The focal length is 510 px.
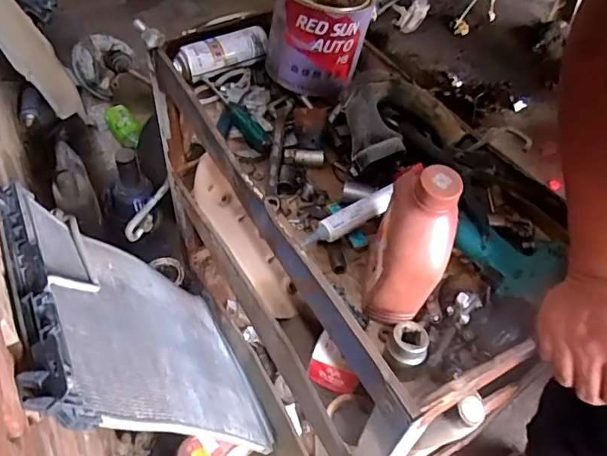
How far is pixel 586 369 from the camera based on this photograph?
0.53 metres

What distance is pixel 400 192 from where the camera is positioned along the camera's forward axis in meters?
0.52

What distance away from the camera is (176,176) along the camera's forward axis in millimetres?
1091

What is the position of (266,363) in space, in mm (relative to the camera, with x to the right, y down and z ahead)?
(-91, 326, 1239)

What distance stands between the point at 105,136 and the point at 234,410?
1.19 metres

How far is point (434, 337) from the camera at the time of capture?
0.61 m

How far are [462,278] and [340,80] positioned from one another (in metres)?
0.39

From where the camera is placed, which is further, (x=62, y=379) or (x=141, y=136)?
(x=141, y=136)

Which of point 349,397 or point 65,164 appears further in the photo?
point 65,164

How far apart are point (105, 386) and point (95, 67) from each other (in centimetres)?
150.4

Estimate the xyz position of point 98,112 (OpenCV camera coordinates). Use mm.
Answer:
(-776, -436, 1859)

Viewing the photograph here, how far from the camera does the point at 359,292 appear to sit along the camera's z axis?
0.66 m

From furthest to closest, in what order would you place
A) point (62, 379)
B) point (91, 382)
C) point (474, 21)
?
point (474, 21) > point (91, 382) > point (62, 379)

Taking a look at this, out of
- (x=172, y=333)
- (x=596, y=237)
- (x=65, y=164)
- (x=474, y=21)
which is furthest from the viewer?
(x=474, y=21)

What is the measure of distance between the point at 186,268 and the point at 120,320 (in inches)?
19.11

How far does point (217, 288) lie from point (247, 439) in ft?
1.41

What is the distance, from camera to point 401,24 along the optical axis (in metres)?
1.82

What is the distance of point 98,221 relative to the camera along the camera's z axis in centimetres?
138.7

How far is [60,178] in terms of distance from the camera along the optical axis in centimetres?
128.5

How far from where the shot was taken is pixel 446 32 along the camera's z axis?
2.31 meters

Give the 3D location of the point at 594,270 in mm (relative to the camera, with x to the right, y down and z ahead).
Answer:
(301, 43, 550)

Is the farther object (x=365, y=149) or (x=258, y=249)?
(x=258, y=249)

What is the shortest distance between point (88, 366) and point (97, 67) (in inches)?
58.30
